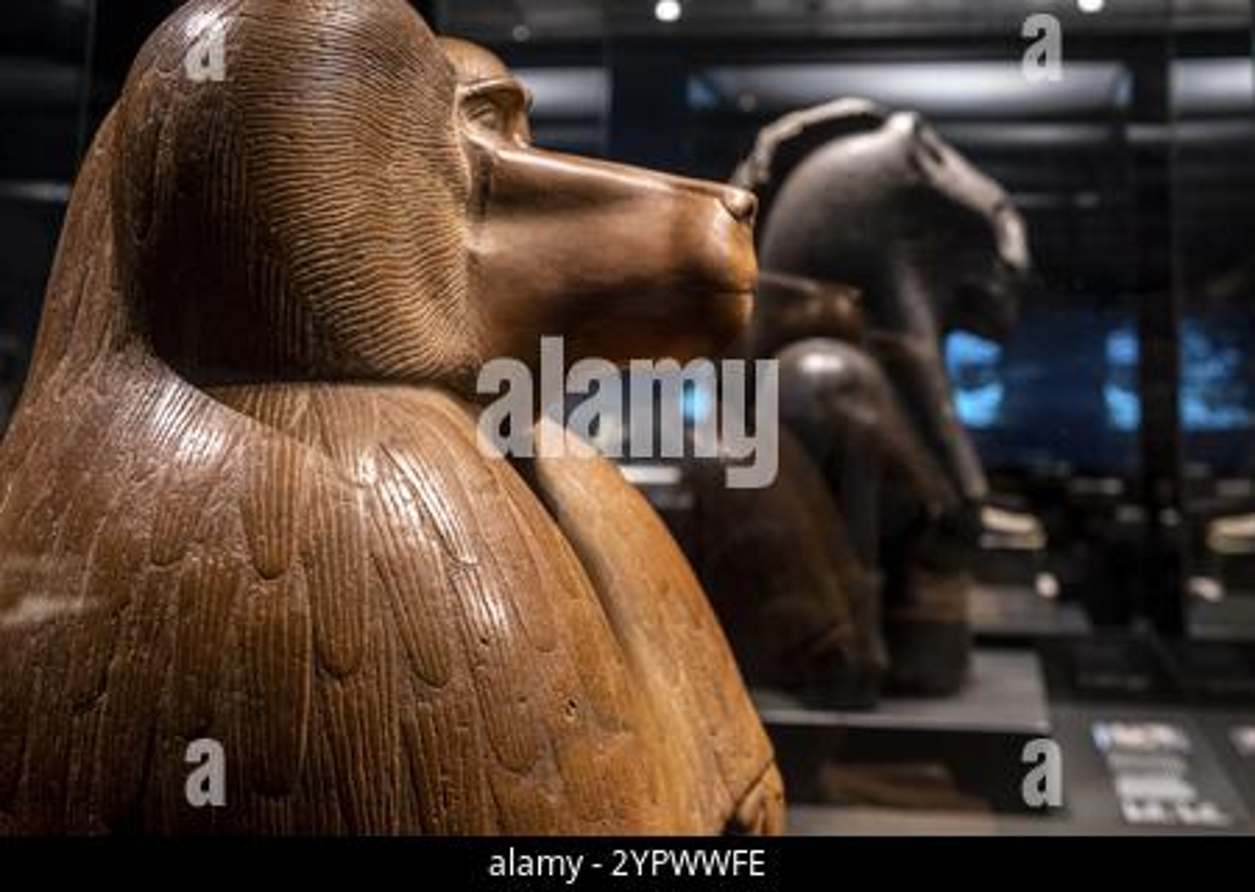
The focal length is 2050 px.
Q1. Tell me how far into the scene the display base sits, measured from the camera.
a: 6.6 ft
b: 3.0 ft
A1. a

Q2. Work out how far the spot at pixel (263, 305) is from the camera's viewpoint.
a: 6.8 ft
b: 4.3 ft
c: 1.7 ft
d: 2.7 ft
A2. b

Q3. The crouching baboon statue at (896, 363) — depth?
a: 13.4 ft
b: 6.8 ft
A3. b

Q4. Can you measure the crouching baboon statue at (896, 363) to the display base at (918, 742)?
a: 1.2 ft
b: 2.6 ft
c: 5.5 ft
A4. a

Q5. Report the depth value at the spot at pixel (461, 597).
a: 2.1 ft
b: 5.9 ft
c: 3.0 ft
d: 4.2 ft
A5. d

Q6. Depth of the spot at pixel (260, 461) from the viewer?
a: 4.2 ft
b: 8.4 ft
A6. a

